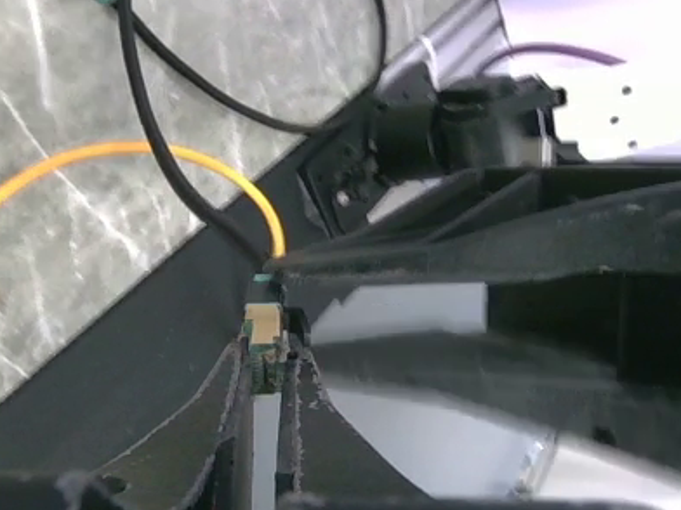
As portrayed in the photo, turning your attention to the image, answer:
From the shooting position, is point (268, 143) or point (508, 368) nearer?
point (508, 368)

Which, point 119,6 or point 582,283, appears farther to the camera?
point 119,6

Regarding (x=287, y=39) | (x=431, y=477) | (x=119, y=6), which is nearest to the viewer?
(x=119, y=6)

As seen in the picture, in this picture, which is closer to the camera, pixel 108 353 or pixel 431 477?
pixel 108 353

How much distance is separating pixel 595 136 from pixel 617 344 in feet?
1.020

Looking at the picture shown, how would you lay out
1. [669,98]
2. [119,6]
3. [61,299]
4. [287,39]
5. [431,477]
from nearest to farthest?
[61,299], [119,6], [669,98], [287,39], [431,477]

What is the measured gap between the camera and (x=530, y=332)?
0.201 metres

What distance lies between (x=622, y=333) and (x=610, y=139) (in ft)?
1.025

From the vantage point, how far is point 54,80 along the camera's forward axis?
1.111ft

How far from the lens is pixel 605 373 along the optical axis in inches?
6.53

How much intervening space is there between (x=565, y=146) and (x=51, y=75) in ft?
1.050

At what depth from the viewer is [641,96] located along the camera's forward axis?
44.4cm

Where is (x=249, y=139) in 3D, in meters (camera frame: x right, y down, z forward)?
(-0.061, -0.076, 0.451)

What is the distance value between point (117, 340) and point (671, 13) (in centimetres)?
60.3

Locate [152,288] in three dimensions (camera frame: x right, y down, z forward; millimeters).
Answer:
(-108, 19, 384)

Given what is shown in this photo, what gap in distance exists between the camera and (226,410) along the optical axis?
10.1 centimetres

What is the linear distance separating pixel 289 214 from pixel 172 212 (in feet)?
0.334

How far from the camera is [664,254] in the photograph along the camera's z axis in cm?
14.6

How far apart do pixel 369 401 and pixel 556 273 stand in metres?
0.418

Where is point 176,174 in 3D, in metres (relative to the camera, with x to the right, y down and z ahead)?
(-0.096, -0.047, 0.393)

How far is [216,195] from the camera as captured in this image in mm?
427

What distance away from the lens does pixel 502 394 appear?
162 mm

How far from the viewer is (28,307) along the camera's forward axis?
327 millimetres
